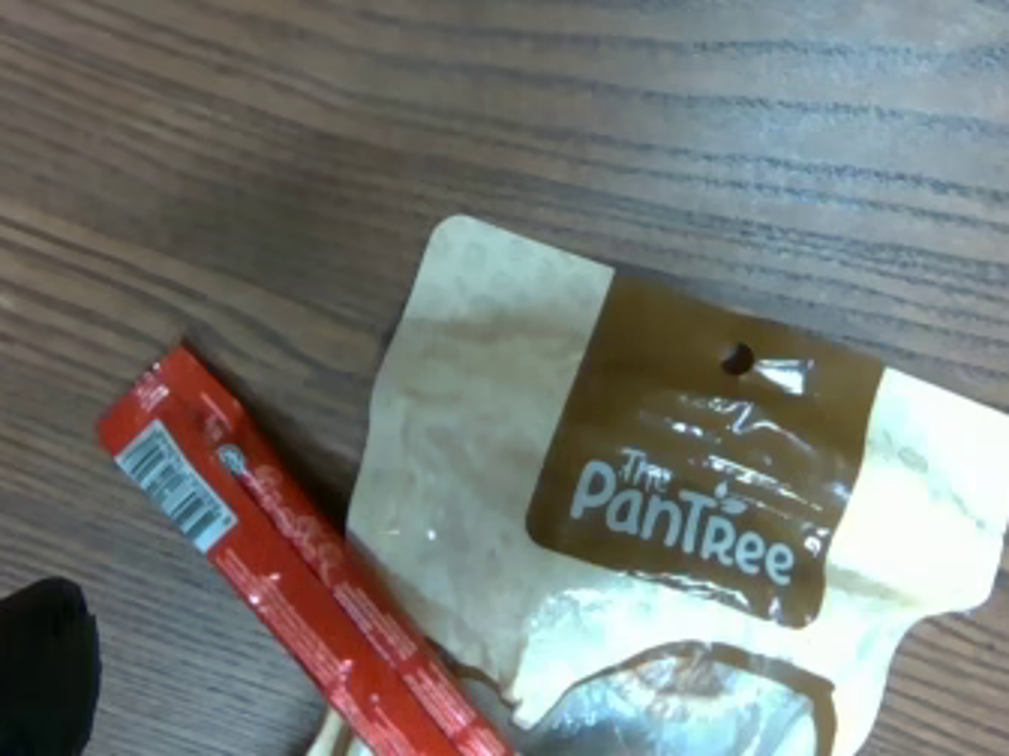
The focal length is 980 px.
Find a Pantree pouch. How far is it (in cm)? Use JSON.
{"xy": [674, 502], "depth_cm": 22.0}
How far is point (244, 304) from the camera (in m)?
0.234
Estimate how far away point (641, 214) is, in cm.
23.3
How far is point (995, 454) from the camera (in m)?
0.239
